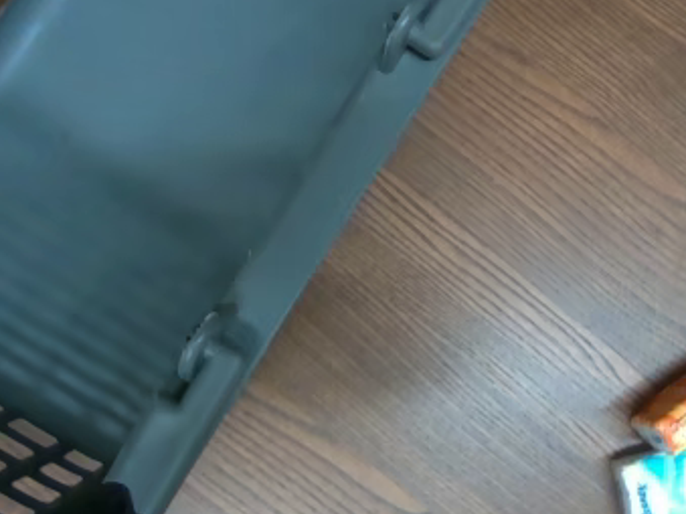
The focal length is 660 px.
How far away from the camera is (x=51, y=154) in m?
0.446

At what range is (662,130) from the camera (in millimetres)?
437

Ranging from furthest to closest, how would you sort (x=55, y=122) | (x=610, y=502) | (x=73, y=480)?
(x=55, y=122) > (x=610, y=502) > (x=73, y=480)

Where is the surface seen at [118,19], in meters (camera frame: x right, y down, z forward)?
(-0.137, -0.148, 0.450)

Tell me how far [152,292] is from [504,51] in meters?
0.282

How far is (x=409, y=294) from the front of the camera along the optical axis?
1.452 feet

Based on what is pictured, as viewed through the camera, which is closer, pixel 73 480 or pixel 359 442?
pixel 73 480

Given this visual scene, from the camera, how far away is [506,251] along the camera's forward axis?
1.440 ft

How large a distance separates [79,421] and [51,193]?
0.462ft

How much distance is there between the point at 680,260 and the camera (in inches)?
16.79

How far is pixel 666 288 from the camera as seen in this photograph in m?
0.425

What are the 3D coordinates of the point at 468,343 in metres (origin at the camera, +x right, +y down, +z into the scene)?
(0.085, 0.058, 0.436)

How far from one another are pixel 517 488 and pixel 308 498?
13.9 cm

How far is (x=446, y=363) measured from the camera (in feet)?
1.429

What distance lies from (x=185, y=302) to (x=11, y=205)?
0.393 ft

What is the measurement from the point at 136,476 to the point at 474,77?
363 millimetres

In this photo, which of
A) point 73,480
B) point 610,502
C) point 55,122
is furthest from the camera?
point 55,122

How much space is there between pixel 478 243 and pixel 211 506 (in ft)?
0.810

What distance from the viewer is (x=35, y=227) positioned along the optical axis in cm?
44.2

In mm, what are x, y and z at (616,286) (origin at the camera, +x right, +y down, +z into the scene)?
(188, 20, 429)

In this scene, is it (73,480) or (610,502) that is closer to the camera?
(73,480)

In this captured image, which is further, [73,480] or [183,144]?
[183,144]

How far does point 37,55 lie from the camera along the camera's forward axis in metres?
0.451
